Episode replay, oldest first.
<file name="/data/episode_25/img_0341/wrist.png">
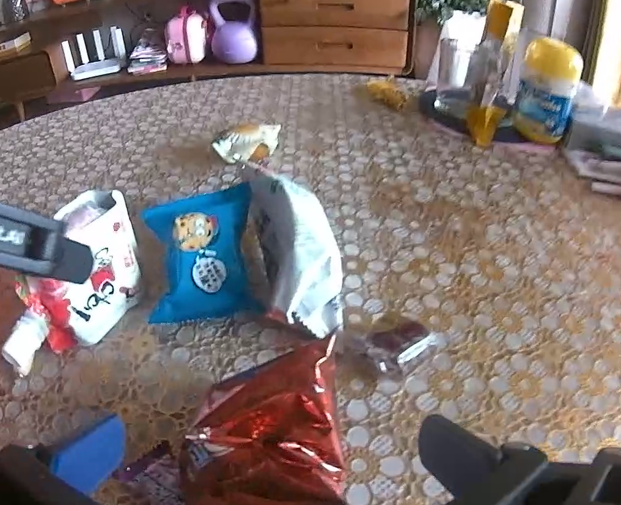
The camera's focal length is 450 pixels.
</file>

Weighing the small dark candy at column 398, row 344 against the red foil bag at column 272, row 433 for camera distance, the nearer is the red foil bag.
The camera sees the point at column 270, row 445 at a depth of 152 millimeters.
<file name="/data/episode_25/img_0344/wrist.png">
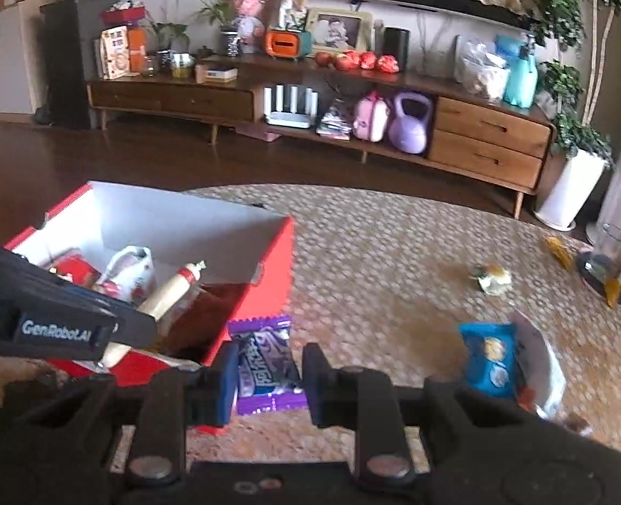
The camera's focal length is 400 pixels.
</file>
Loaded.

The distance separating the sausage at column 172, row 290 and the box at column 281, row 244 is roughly 185 millimeters.
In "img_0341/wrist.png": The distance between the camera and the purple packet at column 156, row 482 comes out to 176 millimeters.
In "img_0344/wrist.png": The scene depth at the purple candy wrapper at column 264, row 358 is 137 millimeters.
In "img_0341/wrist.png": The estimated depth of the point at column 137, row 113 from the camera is 497 millimeters.
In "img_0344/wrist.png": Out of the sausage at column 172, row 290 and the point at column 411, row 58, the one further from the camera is the point at column 411, row 58.
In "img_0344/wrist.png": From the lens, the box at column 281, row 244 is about 397 millimeters away.
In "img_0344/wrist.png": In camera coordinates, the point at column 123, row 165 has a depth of 1874 millimeters.
